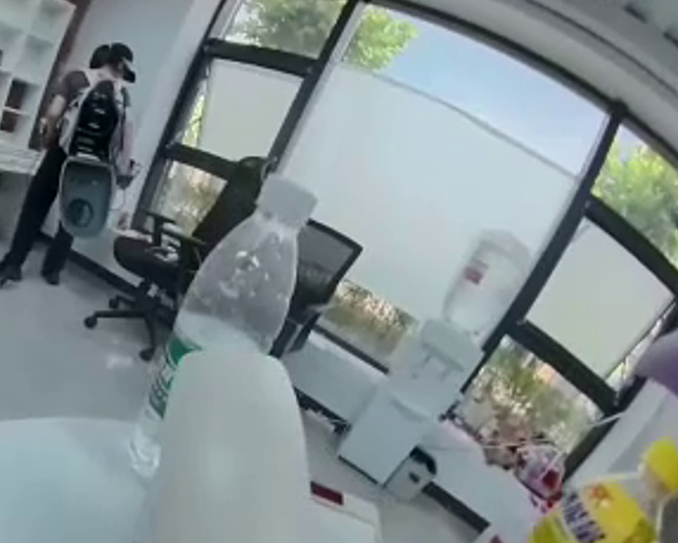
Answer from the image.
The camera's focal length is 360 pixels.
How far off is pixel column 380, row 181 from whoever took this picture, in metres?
about 2.43 m
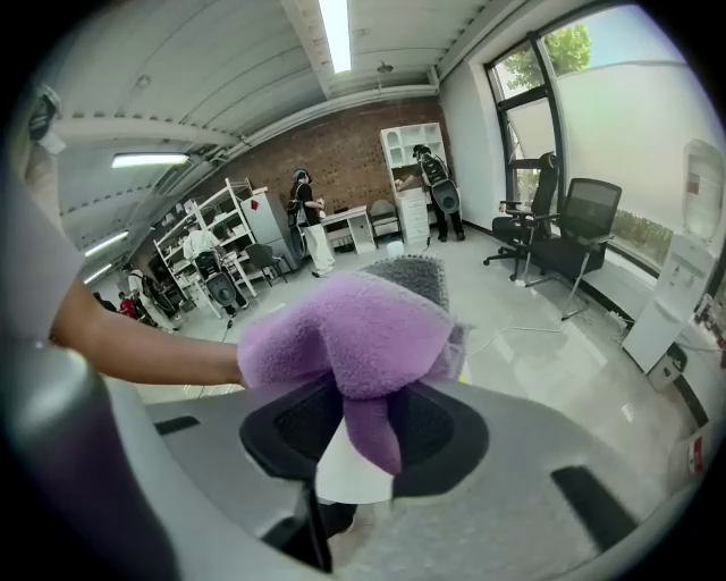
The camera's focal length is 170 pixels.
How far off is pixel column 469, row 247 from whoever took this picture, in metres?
about 2.16 m
